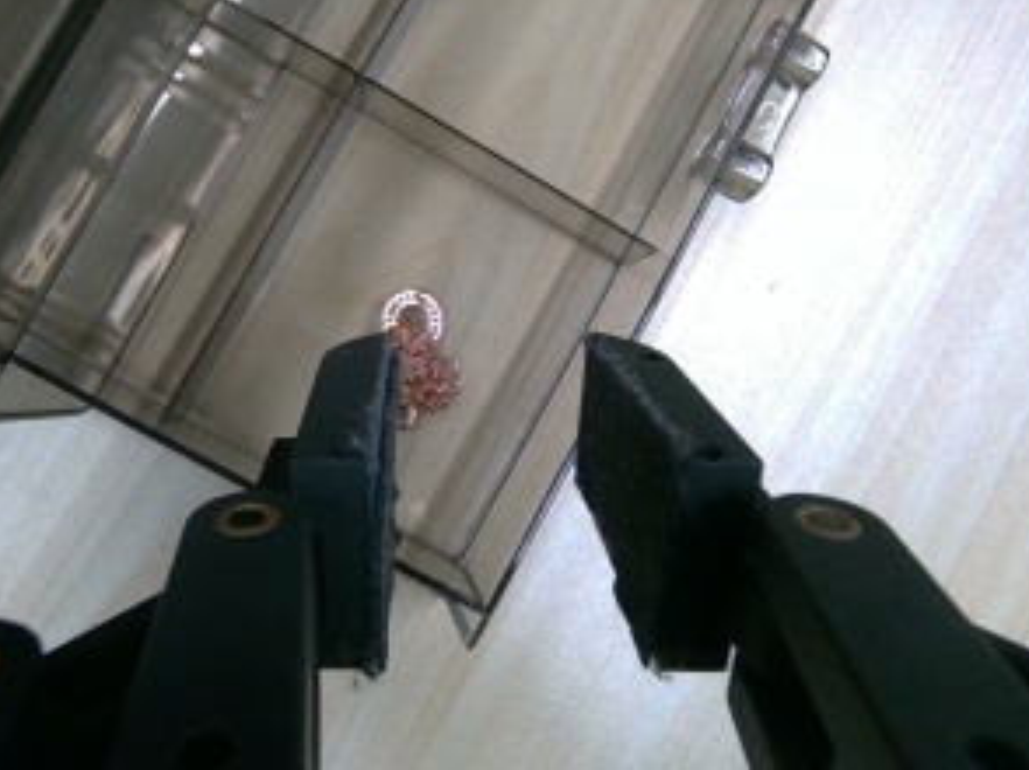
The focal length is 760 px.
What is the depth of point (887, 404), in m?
0.16
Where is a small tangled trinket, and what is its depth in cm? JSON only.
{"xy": [432, 376], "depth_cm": 15.5}
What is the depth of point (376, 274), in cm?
15.8
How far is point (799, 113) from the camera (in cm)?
16.5
